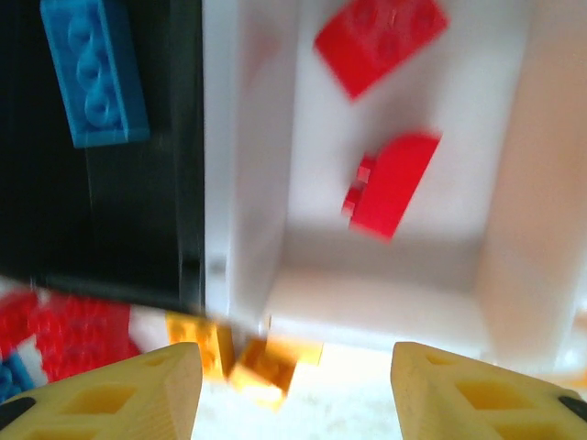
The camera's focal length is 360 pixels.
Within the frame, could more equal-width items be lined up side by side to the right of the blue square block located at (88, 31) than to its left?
Yes
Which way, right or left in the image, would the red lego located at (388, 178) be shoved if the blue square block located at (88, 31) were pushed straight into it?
Right
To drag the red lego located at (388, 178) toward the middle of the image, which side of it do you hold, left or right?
Left
